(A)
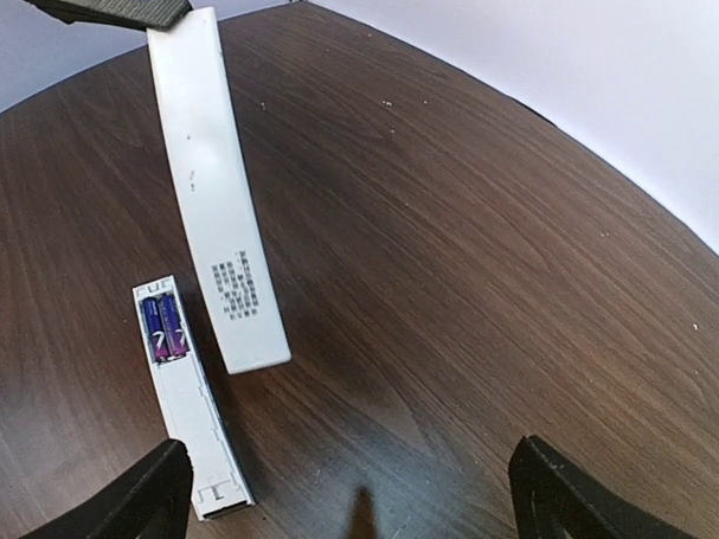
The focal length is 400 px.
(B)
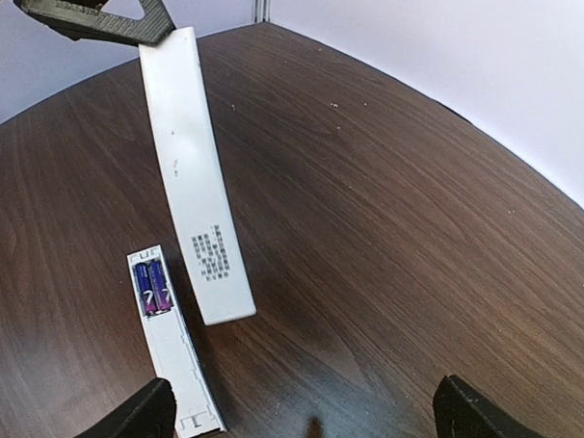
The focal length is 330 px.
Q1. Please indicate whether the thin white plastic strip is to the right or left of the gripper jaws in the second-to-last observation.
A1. left

